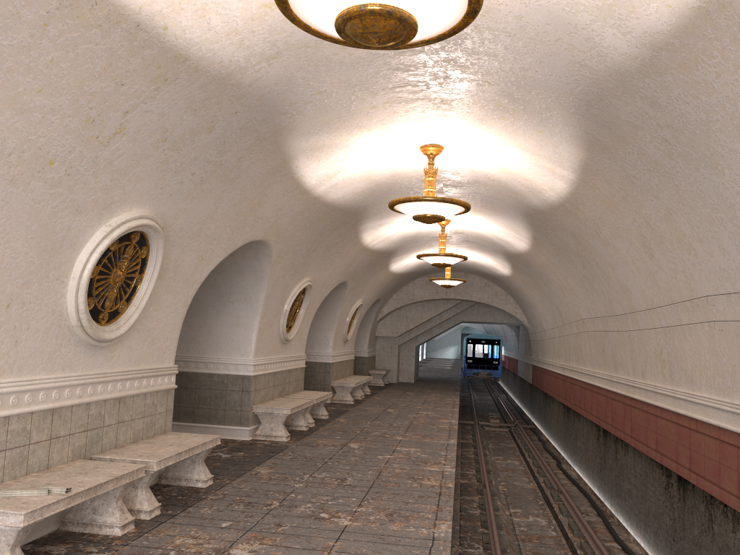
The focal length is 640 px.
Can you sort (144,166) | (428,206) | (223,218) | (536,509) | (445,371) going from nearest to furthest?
1. (144,166)
2. (223,218)
3. (428,206)
4. (536,509)
5. (445,371)

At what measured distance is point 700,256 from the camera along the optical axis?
574 cm

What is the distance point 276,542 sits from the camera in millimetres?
5058

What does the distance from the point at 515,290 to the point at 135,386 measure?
1474cm

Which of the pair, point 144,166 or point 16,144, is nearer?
point 16,144

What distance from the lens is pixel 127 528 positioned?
16.9 ft

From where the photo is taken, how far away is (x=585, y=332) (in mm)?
12183

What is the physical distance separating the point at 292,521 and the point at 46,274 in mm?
2907

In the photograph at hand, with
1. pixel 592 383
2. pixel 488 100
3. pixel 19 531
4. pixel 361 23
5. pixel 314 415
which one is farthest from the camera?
pixel 314 415

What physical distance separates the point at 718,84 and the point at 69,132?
13.5 ft

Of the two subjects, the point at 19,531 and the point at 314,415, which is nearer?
the point at 19,531

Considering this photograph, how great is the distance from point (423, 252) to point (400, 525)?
11.6 meters

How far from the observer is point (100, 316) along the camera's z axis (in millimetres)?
5553

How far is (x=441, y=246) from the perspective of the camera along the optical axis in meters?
12.5

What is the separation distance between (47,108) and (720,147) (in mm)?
4416

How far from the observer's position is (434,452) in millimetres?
9483

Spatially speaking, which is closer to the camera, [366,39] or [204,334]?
[366,39]

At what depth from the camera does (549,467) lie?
12.9 metres

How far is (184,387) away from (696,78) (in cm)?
826

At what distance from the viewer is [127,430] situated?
619cm

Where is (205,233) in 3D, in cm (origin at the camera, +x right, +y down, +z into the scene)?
(-176, -48, 686)

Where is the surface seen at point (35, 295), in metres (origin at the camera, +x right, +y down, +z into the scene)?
(-2.45, 0.13, 4.69)

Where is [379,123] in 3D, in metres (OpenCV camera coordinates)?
(0.11, -1.67, 6.92)
